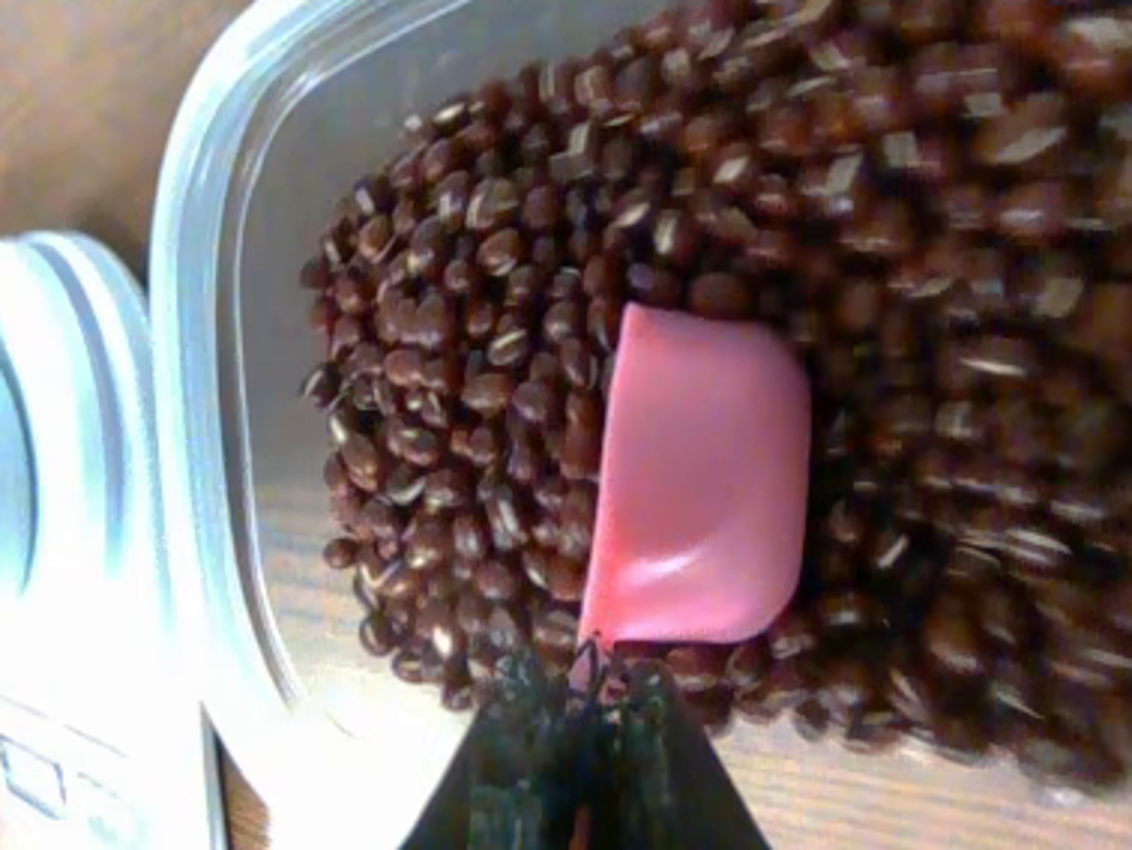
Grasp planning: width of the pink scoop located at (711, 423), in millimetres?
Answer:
23
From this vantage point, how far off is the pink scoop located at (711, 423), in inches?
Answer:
4.3
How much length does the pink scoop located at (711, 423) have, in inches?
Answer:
1.4
